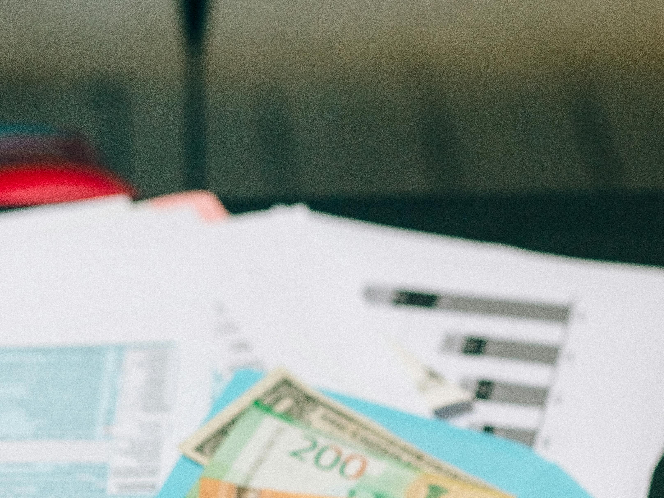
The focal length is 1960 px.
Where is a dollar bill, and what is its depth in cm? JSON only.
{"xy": [322, 458], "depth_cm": 72.2}
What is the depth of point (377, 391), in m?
0.769
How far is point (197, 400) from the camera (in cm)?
75.5
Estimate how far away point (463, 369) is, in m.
0.788
